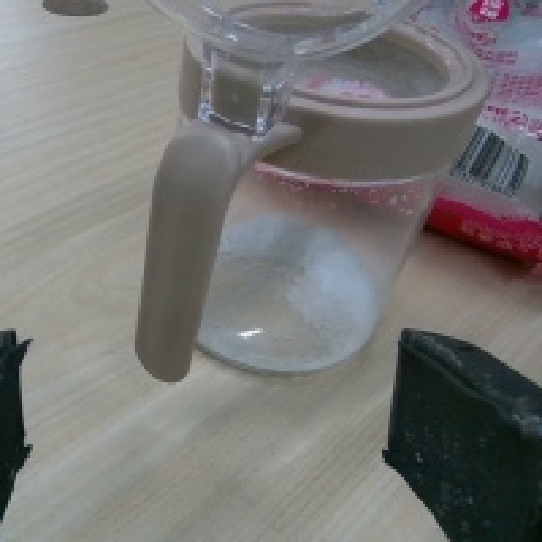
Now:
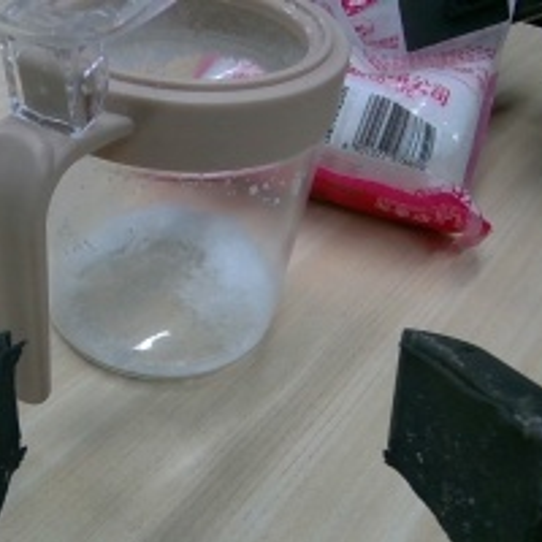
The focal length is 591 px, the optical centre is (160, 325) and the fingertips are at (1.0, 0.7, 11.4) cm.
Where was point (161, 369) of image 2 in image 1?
[271, 364]
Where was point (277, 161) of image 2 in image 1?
[418, 175]
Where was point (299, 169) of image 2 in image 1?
[429, 185]
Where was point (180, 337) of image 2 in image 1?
[287, 336]
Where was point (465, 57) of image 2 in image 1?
out of view
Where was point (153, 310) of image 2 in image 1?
[262, 309]
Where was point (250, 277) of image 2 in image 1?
[353, 287]
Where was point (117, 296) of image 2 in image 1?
[230, 294]
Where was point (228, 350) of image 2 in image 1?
[333, 352]
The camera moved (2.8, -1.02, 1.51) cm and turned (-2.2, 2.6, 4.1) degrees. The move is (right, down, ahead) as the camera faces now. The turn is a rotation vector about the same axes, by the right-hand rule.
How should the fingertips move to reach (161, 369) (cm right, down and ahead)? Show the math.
Match in image 1: (271, 364)
Lens distortion: small
With the camera's turn undone = (271, 364) rotated by (2.2, -2.6, -4.1) degrees = (245, 334)
Parallax in x = 245 - 161 = 84 px
Pixels from centre = 245 - 160 = 85 px
Depth = (focal length * move right - pixels from centre * move ahead) / parallax = (591 * 2.8 - 85 * 1.51) / 84 = (1654.8 - 128.35) / 84 = 1526.45 / 84 = 18.2 cm
Right of the camera = (x - centre x) * depth / focal length = (161 - 160) * 18.2 / 591 = 0.0 cm
Down from the camera = (y - centre y) * depth / focal length = (369 - 325) * 18.2 / 591 = 1.4 cm
Offset = (right, down, depth) - fingertips = (0.0, 1.4, 18.2) - (1.0, 0.7, 11.4) = (-1.0, 0.7, 6.8) cm
Is that point where the fingertips would close? no
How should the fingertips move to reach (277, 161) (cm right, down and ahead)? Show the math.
Match in image 1: (418, 175)
Lens distortion: small
With the camera's turn undone = (418, 175) rotated by (2.2, -2.6, -4.1) degrees = (377, 137)
Parallax in x = 377 - 277 = 100 px
Pixels from centre = 377 - 160 = 217 px
Depth = (focal length * move right - pixels from centre * move ahead) / parallax = (591 * 2.8 - 217 * 1.51) / 100 = (1654.8 - 327.67) / 100 = 1327.13 / 100 = 13.3 cm
Right of the camera = (x - centre x) * depth / focal length = (277 - 160) * 13.3 / 591 = 2.6 cm
Down from the camera = (y - centre y) * depth / focal length = (161 - 325) * 13.3 / 591 = -3.7 cm
Offset = (right, down, depth) - fingertips = (2.6, -3.7, 13.3) - (1.0, 0.7, 11.4) = (1.6, -4.4, 1.9) cm
Is that point where the fingertips would close? no
